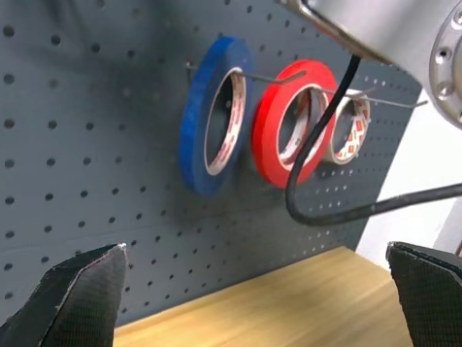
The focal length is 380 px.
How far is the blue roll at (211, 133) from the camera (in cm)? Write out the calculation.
Physical span ≈ 12.2 cm
Opposite edges: (197, 192), (236, 39)
Span in pixels = √((236 - 197)² + (192 - 39)²) = 158 px
Depth = focal length × physical span / span in pixels = 380 × 12.2 / 158 = 29.3 cm
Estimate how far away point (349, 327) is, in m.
0.43
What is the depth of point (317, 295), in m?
0.47
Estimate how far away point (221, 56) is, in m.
0.27
